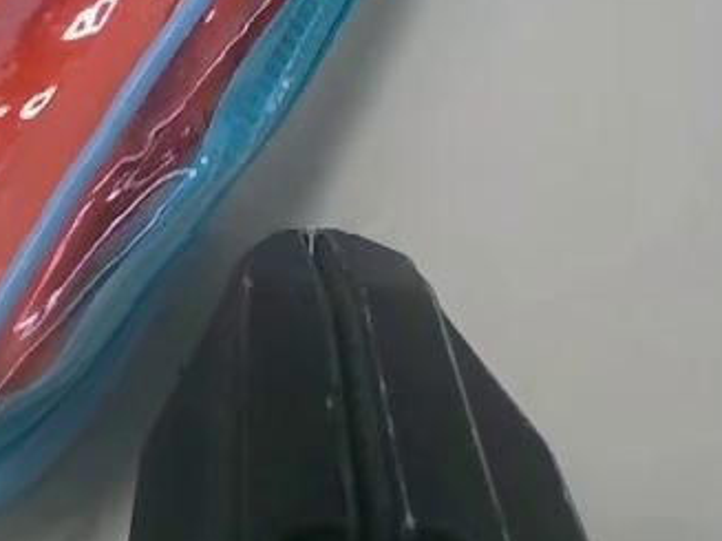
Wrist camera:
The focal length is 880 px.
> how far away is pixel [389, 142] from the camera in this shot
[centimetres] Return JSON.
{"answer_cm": 16.1}
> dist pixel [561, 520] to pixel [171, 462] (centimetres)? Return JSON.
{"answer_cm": 2.8}
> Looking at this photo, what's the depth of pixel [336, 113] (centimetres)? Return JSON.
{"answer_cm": 16.2}
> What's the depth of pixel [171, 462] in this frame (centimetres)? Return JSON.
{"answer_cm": 6.4}
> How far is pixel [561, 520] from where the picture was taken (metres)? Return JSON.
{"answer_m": 0.065}
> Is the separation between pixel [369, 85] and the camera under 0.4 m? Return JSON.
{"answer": true}
